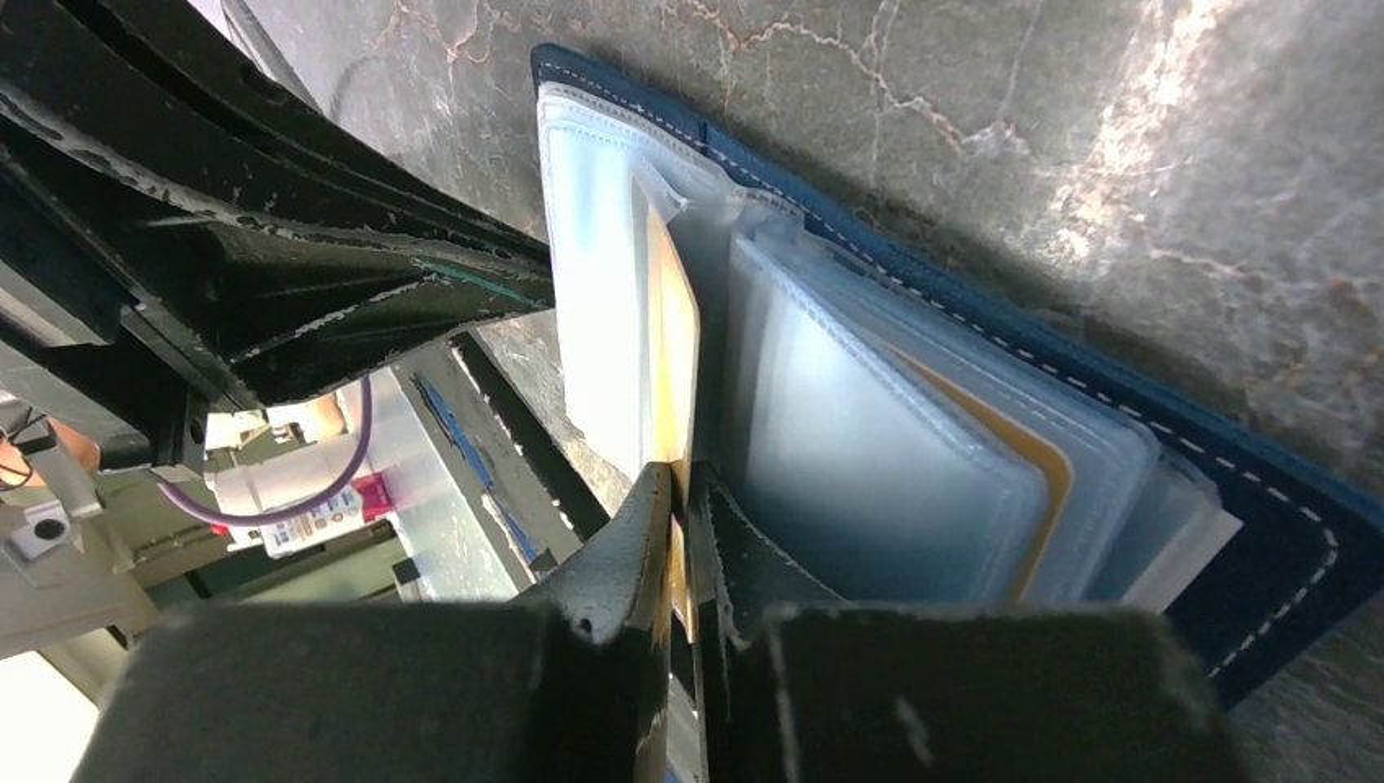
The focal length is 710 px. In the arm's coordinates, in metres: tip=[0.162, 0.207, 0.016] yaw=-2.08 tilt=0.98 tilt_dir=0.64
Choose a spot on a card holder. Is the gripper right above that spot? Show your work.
Card holder: pixel (1295, 571)
Where the gripper would land: (723, 457)
Gap right in the image ≈ 0.092 m
Gap up in the image ≈ 0.041 m, after correcting for the viewing angle (in raw pixels, the point is below the landing spot)
Image right, in the arm's axes = (cos(yaw), sin(yaw)) = (cos(-2.08), sin(-2.08)) = (-0.487, -0.873)
Image up, in the arm's axes = (-sin(yaw), cos(yaw)) = (0.873, -0.487)
Move = gap right × image right + gap up × image up = 0.092 × (-0.487, -0.873) + 0.041 × (0.873, -0.487) = (-0.009, -0.100) m
Target = tip + move = (0.162, 0.207) + (-0.009, -0.100) = (0.153, 0.107) m
Length of the move = √((-0.009)² + (-0.100)²) = 0.100 m
Lined up (within 0.02 m)? 0.100 ≥ 0.02, so no
